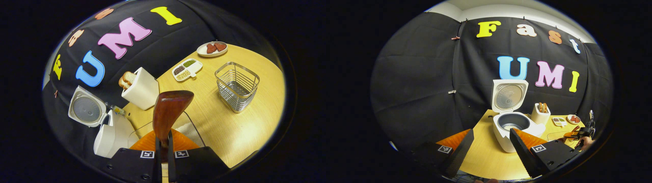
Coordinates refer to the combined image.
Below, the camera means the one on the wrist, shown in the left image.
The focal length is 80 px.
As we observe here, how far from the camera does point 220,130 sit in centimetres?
16.1

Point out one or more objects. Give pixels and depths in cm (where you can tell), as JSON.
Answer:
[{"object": "wooden spoon", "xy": [169, 114], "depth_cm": 7.6}, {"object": "cooker", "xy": [111, 134], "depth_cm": 18.7}, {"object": "clear rice container", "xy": [190, 126]}]

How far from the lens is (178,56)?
610 mm

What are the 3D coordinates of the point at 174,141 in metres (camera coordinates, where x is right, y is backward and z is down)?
(0.015, -0.093, 0.074)

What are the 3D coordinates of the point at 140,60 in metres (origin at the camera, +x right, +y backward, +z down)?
(-0.180, -0.571, -0.296)

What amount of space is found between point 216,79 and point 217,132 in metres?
0.220

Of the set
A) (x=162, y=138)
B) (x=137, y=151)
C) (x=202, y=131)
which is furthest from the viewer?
(x=202, y=131)

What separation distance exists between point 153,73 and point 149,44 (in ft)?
0.942

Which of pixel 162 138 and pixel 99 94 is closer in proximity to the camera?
pixel 162 138

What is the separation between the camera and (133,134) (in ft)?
0.919

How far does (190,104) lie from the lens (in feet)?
0.954

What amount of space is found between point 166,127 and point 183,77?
0.343 meters

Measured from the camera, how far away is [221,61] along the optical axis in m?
0.296

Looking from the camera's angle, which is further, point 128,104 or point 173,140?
point 128,104

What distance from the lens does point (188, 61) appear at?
0.458 metres

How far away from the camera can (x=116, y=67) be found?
0.553 meters

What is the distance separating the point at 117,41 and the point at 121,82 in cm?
42.3

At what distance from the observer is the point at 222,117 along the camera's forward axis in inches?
7.12
